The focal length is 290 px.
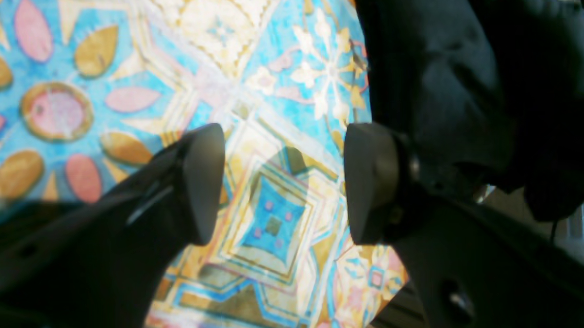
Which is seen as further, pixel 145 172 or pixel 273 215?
pixel 273 215

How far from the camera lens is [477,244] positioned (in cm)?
6.1

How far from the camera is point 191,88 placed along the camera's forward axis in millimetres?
112

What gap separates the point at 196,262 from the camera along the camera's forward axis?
0.114 metres

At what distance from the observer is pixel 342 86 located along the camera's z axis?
165 millimetres

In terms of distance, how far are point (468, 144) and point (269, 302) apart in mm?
168

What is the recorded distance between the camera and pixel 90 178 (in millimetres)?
91

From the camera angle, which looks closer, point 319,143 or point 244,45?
point 244,45

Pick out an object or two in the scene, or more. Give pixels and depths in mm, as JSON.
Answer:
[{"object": "table", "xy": [83, 72], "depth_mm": 89}, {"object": "t-shirt", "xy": [425, 72], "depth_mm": 173}]

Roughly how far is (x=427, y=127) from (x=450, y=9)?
0.085 metres

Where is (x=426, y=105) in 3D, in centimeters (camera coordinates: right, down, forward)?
(8.3, -3.6, 17.5)

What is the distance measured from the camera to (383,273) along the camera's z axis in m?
0.184

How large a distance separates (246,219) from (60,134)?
0.073m

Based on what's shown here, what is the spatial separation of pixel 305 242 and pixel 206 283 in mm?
53

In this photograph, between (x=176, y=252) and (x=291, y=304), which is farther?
(x=291, y=304)

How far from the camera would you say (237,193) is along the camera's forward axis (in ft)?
0.408

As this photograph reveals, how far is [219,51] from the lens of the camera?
0.119 meters

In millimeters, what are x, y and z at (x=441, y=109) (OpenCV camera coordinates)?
(97, -35, 182)
